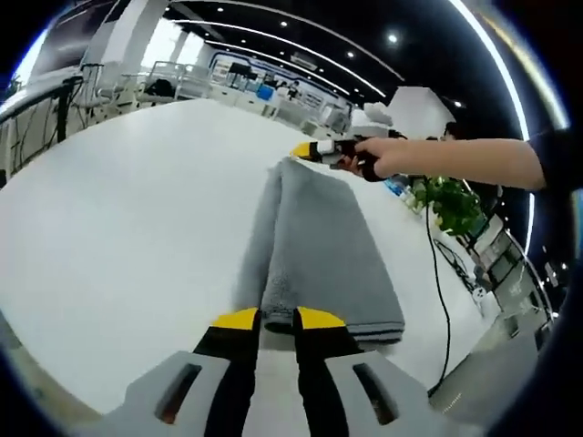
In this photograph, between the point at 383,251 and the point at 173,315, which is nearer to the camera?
the point at 173,315

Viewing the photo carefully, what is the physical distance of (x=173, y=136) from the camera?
1.064 feet

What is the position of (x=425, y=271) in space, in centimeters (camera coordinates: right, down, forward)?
(33.0, 11.8, 35.4)

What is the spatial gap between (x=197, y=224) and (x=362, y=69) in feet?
18.516

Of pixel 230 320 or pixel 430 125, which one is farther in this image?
pixel 430 125

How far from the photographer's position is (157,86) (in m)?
1.541

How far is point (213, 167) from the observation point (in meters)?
0.290

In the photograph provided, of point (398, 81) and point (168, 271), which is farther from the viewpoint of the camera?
point (398, 81)

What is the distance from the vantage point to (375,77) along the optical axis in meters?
3.619

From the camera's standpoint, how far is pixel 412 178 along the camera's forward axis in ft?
2.741

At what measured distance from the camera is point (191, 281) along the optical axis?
0.137 meters

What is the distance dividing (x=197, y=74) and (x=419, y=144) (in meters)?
2.992

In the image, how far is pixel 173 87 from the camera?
1690 mm

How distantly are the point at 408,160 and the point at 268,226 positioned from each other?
0.698 ft

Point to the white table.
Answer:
(118, 228)

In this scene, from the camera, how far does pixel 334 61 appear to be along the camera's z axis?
151.01 inches

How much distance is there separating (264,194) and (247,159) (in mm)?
123

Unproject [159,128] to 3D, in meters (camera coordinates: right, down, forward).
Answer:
(-0.282, -0.208, 0.329)
